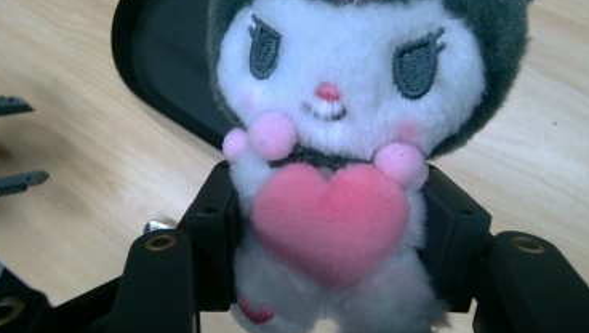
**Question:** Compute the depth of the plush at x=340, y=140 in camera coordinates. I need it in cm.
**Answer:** approx. 6.8 cm

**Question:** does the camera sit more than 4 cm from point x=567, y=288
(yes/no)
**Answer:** yes

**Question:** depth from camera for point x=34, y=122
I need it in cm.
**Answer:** approx. 37.3 cm

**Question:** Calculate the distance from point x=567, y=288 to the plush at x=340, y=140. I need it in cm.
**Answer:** approx. 4.4 cm

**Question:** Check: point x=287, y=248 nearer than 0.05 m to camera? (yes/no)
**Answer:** no

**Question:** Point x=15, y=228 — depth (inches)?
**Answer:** approx. 14.5 in

